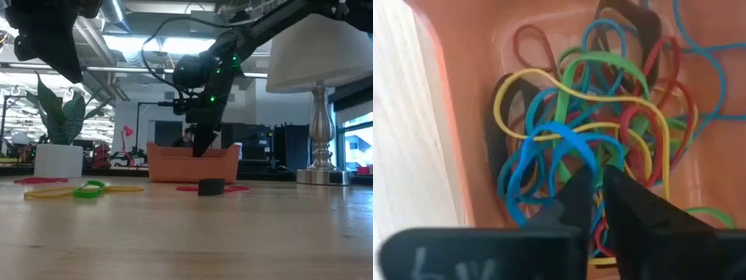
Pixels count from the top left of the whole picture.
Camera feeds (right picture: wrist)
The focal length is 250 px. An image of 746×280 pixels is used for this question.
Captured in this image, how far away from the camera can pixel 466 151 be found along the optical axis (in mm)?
105

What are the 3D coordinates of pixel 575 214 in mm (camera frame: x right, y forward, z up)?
(4, 66, -19)

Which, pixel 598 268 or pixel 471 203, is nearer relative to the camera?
pixel 471 203

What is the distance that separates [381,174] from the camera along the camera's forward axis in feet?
0.496

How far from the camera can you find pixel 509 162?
124 millimetres

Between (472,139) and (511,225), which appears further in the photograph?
(511,225)

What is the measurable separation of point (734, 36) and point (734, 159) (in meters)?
0.061

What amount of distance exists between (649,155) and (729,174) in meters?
0.051

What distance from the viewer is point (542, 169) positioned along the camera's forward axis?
0.126 meters

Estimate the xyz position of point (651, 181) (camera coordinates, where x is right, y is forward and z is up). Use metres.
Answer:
(0.046, 0.124, -0.021)

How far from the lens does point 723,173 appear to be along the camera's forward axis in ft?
0.448

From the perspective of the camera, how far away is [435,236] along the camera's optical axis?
3.5 cm

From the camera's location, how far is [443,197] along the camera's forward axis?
153 mm

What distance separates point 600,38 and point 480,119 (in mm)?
78

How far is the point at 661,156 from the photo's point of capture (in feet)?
0.405

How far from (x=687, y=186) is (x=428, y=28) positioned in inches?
6.08

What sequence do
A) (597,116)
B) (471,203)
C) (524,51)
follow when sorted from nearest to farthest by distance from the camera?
1. (471,203)
2. (597,116)
3. (524,51)

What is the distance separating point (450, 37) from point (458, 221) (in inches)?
4.12

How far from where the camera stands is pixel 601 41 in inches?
5.44

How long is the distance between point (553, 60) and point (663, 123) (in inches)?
2.71

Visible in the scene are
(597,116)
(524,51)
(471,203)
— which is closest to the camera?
(471,203)

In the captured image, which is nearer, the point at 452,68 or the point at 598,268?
the point at 452,68

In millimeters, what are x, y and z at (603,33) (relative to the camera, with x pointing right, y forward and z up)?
(25, 139, 59)
